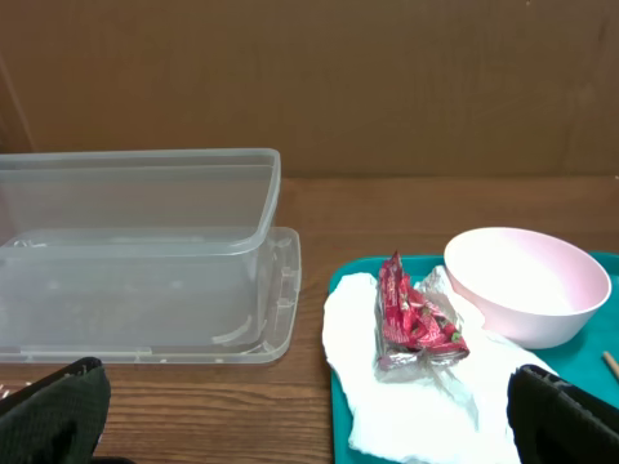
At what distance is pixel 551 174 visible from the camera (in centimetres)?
60.2

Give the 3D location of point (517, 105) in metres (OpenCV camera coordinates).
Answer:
(0.277, -0.169, 0.554)

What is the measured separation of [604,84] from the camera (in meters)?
0.54

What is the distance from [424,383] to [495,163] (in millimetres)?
422

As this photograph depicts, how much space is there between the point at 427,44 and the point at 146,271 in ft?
1.43

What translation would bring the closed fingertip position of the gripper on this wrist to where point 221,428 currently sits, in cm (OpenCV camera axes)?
(-5.7, 9.4, 17.5)

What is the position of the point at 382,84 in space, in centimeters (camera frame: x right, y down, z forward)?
(9.5, -19.4, 54.9)

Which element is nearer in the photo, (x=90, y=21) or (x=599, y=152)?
(x=90, y=21)

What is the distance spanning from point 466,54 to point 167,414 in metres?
0.52

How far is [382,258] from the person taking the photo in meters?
0.40

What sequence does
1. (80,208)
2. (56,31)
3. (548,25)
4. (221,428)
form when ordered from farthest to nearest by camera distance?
1. (56,31)
2. (548,25)
3. (80,208)
4. (221,428)

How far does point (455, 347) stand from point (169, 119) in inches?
19.57

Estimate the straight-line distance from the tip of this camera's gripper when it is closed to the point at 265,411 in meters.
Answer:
0.21

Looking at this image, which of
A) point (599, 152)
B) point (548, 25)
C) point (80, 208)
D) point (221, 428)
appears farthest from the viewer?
point (599, 152)

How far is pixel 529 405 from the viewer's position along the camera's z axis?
0.09 m

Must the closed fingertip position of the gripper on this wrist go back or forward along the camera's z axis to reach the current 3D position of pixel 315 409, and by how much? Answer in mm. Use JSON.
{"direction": "forward", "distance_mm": 186}

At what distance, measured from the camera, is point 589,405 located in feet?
0.23

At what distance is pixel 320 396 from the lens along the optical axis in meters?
0.29

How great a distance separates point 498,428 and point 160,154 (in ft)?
1.20

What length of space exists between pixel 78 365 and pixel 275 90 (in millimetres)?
524

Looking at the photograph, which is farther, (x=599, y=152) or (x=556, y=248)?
(x=599, y=152)

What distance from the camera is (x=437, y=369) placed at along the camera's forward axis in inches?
10.90

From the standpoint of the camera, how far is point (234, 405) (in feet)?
0.93

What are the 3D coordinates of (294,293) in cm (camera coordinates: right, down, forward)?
(-1.4, 5.6, 38.2)

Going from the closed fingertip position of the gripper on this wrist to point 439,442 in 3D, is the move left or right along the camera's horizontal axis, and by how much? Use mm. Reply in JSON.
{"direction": "right", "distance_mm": 75}

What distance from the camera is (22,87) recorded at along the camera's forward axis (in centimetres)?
58.7

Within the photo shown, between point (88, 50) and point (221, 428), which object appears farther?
point (88, 50)
